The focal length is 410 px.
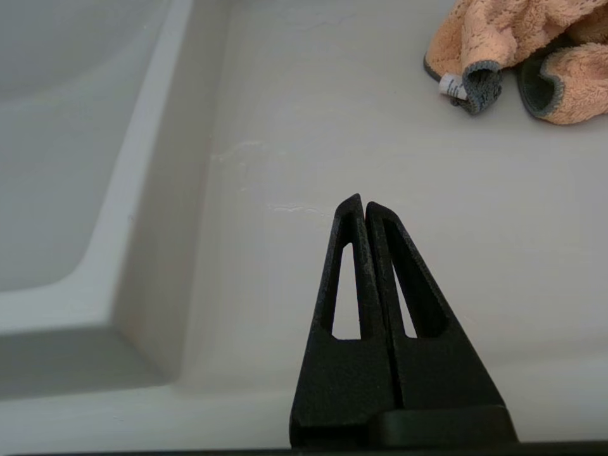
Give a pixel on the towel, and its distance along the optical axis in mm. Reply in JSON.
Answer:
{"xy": [564, 56], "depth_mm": 235}

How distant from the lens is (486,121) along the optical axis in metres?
0.26

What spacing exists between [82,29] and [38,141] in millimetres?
99

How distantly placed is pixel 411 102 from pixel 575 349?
18.5 centimetres

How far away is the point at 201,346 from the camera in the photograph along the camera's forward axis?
0.665 feet

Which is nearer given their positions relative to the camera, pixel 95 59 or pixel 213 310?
pixel 213 310

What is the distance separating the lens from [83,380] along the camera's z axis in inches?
7.48

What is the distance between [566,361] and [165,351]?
7.07 inches

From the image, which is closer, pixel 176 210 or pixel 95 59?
pixel 176 210

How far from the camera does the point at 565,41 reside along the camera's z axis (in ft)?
0.83

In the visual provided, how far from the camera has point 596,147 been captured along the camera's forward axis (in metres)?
0.24

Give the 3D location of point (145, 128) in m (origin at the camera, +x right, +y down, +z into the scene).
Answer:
(-0.079, -0.049, 0.210)

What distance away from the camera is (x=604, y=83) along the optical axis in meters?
0.23

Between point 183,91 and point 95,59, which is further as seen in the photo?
point 95,59

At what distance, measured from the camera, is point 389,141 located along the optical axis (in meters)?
0.26

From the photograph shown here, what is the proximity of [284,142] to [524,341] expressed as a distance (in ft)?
0.59

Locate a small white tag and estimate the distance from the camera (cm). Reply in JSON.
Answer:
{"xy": [451, 86], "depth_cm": 25.9}

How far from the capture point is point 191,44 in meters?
0.27

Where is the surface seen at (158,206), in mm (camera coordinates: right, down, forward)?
(-69, -10, 200)
